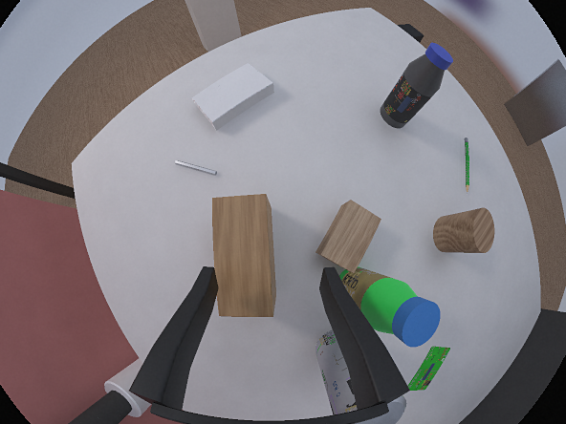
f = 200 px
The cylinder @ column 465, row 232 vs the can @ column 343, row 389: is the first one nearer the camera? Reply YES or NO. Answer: NO
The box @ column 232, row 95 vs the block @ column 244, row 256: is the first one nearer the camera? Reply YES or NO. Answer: NO
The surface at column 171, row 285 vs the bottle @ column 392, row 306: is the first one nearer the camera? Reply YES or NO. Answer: NO
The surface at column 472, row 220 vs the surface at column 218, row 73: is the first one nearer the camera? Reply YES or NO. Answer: YES
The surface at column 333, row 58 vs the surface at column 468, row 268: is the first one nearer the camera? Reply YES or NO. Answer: NO
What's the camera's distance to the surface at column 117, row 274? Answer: 21.9 centimetres
